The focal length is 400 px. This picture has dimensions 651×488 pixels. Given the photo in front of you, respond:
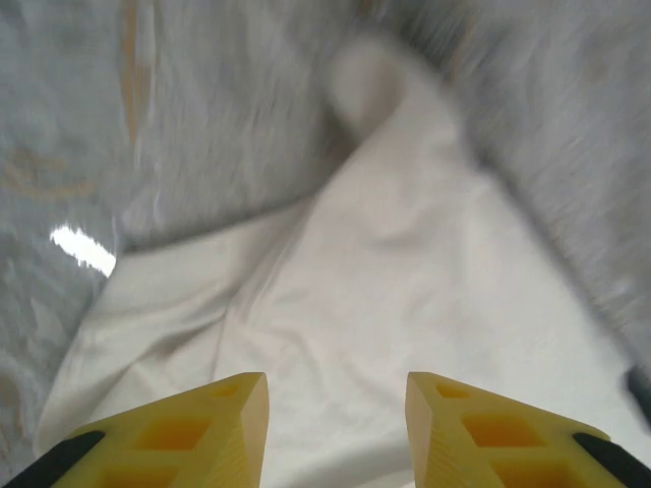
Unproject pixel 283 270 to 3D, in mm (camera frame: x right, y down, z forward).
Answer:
(-21, 12, 180)

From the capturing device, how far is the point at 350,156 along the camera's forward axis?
0.168 meters

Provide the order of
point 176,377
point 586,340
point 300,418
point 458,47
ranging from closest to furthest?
point 458,47 → point 176,377 → point 300,418 → point 586,340

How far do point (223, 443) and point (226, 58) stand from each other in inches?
5.23

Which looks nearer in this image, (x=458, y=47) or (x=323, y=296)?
(x=458, y=47)

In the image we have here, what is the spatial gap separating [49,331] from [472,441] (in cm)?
17.8

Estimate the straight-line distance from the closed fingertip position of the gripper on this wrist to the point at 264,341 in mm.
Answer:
103

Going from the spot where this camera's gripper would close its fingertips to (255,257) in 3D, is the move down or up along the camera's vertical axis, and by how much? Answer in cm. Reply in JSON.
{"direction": "up", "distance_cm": 2.9}

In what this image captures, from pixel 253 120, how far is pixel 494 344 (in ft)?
0.561

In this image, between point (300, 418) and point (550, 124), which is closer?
point (550, 124)

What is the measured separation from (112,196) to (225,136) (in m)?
0.050

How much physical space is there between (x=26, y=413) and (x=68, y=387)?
22mm

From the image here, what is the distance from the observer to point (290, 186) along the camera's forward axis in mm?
167

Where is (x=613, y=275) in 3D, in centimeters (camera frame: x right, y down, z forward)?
(15.7, 1.7, 21.9)

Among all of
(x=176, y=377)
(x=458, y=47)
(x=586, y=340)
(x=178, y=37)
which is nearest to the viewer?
(x=178, y=37)

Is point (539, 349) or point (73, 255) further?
point (539, 349)

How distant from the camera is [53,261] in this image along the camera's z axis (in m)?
0.159

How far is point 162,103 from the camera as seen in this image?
147 mm

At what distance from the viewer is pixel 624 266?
21.9 centimetres

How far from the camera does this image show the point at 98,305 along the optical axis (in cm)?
16.8

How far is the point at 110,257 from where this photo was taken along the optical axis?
16.3cm

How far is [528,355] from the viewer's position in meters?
0.227

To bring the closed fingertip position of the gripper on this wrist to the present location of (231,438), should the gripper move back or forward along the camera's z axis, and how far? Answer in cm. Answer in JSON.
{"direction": "back", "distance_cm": 2.8}

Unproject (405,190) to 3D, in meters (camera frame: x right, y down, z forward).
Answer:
(0.033, -0.024, 0.178)

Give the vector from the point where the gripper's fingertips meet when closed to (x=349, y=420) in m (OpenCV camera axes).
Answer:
(0.009, 0.061, 0.124)

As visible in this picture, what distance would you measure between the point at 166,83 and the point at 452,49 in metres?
0.113

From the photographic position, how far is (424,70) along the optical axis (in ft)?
0.532
